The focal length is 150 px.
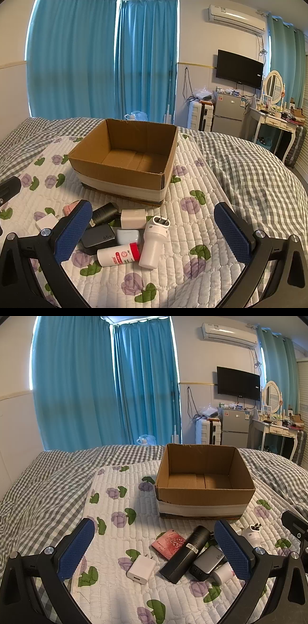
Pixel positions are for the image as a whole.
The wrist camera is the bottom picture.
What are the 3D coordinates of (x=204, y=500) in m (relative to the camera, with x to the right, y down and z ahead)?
(0.101, 0.061, 0.274)

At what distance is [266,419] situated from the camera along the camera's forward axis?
1.51 meters

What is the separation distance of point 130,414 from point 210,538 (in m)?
2.18

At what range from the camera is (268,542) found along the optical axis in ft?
0.73

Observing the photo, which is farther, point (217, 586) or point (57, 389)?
point (57, 389)

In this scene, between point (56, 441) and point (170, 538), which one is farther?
point (56, 441)

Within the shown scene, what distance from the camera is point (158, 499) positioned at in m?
0.30

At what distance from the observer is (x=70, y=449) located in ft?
3.73

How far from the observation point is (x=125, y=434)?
224.2 centimetres

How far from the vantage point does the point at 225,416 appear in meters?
1.56

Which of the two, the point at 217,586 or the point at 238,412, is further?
the point at 238,412

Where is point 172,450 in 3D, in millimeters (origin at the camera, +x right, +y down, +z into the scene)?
(54, -56, 422)

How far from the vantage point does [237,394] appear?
64.45 inches

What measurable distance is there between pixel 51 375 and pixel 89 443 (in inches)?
31.14

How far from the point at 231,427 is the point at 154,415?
112.9 cm

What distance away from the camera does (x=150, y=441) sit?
2.05m

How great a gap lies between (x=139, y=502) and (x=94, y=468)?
0.777 feet
